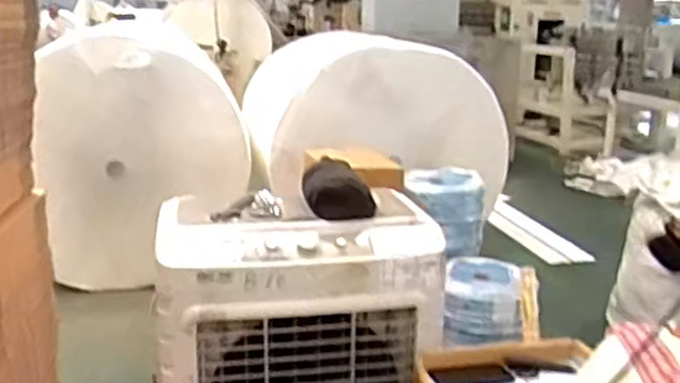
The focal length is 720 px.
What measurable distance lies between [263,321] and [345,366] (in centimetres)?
20.2

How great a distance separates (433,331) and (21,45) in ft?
3.99

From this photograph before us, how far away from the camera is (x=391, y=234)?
147.6cm

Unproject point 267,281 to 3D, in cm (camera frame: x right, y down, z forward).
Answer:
(-14.2, 17.6, 140.3)

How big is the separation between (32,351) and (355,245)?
96.9 cm

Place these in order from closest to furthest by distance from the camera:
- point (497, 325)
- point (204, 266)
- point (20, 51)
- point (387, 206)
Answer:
point (204, 266), point (387, 206), point (20, 51), point (497, 325)

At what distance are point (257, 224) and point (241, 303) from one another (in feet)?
0.58

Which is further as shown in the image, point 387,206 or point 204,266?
point 387,206

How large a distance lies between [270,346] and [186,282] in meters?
0.22

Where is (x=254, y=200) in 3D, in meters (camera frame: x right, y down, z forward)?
(-0.194, 0.021, 1.620)

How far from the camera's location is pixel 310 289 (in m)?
1.42

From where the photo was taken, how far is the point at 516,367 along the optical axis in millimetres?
1473

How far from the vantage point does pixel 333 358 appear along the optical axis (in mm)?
1484

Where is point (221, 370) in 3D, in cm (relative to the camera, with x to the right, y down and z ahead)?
(-24.1, 36.4, 145.9)

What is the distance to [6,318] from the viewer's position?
5.536 ft

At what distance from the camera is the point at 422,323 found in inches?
58.37

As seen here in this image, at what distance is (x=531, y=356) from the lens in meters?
1.46

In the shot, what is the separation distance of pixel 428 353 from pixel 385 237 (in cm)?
25.4

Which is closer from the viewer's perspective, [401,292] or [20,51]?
[401,292]

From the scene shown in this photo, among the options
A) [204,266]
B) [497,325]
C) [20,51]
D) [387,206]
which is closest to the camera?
[204,266]

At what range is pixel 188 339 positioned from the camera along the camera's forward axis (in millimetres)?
1404

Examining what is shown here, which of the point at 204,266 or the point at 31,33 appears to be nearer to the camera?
the point at 204,266

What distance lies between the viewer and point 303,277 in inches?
55.69
